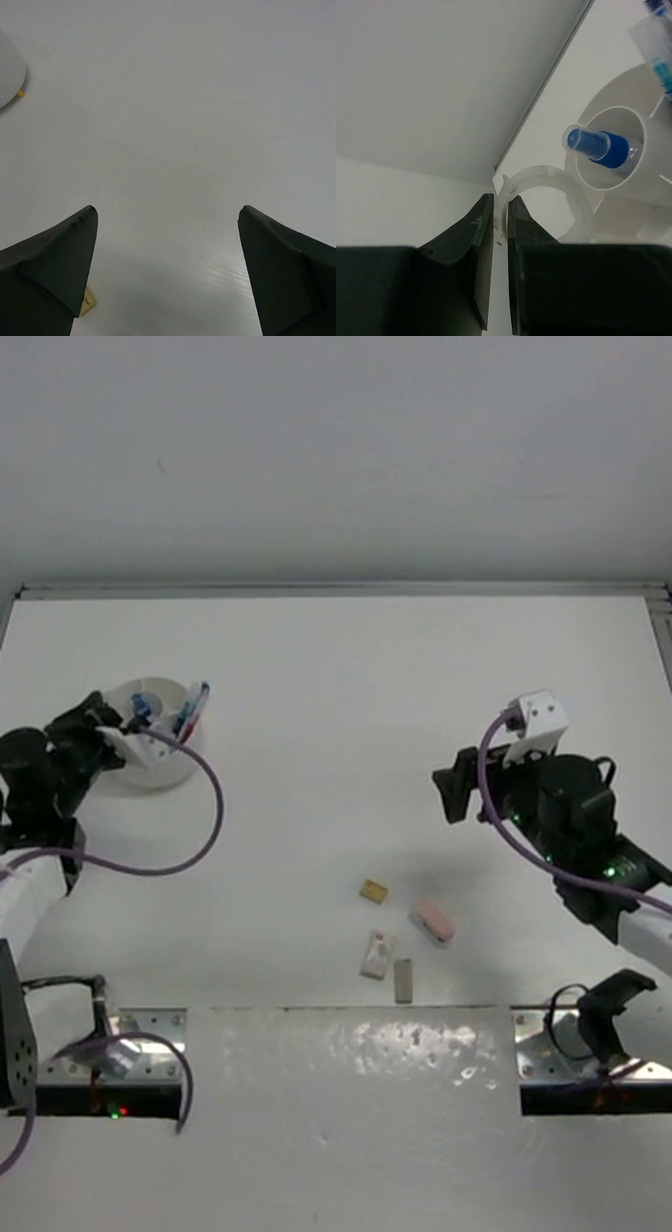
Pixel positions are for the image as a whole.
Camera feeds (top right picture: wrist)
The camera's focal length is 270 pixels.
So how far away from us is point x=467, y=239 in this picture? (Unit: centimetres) Roughly 8.6 centimetres.
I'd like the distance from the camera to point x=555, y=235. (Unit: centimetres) It's roughly 39.3 centimetres from the lens.
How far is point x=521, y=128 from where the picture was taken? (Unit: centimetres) Somewhere near 58.4 centimetres.
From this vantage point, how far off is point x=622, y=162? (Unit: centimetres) Somewhere near 17.2 centimetres.
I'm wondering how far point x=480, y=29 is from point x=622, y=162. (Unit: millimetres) 417 millimetres
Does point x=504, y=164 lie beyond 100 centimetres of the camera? no
